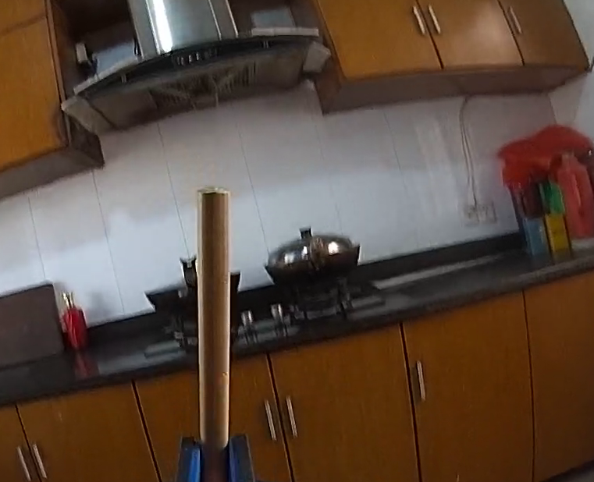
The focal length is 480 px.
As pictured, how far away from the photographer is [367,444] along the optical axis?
4.264 feet

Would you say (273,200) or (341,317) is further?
(273,200)

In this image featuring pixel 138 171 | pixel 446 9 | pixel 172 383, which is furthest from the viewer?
pixel 138 171

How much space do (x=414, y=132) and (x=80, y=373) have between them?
1574 mm

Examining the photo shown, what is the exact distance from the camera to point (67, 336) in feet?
5.686

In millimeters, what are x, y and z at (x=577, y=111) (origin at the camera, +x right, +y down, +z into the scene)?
(1290, -636, 1880)

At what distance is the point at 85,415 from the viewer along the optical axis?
1212 millimetres

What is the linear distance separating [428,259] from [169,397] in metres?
1.171

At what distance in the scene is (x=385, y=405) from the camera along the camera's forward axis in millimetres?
1310

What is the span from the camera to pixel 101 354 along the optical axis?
1.500 m

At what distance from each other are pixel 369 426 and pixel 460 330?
0.384 metres

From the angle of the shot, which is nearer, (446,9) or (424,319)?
(424,319)

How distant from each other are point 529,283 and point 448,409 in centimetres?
45.9

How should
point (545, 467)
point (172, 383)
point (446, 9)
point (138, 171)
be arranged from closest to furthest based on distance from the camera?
point (172, 383) < point (545, 467) < point (446, 9) < point (138, 171)

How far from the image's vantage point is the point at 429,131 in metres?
1.972

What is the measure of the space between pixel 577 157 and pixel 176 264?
1679mm

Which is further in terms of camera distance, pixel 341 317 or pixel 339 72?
pixel 339 72

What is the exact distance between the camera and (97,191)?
182.0 centimetres

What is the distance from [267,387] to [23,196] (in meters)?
1.321

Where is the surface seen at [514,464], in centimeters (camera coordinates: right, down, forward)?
(75.0, 68.5, 135.3)

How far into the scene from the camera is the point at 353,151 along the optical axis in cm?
193.3

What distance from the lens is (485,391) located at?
1.344m

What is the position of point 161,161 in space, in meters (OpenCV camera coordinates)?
(-0.526, -0.329, 1.852)
